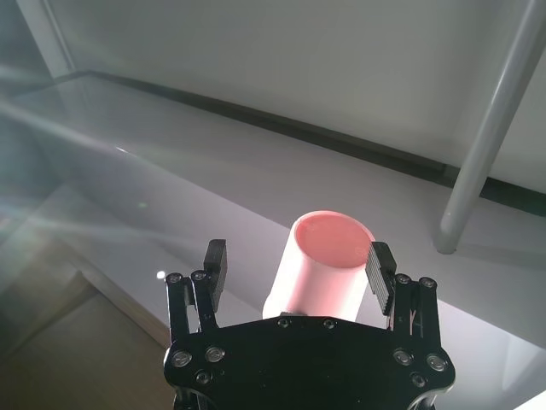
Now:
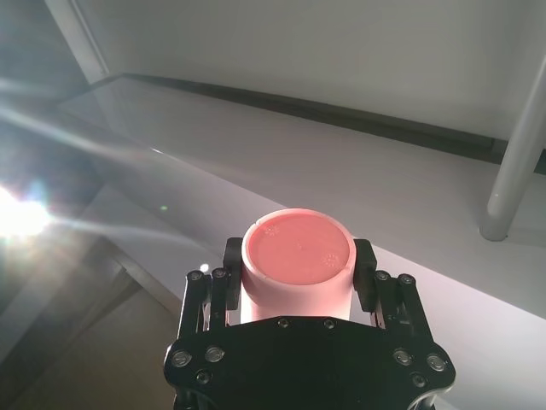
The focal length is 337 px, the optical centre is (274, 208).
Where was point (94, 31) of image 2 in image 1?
[62, 24]
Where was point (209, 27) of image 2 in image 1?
[189, 37]
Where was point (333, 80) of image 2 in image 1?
[307, 100]
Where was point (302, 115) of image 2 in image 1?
[275, 129]
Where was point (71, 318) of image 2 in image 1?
[17, 324]
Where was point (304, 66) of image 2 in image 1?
[281, 84]
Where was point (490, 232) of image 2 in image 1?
[443, 246]
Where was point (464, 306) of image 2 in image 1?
hidden
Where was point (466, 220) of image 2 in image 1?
[422, 235]
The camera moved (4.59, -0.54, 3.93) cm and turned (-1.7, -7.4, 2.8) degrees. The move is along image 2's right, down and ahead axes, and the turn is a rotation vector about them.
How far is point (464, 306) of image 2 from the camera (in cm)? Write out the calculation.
Same point in image 1: hidden, so can't triangulate
Estimated depth ~ 60.6 cm
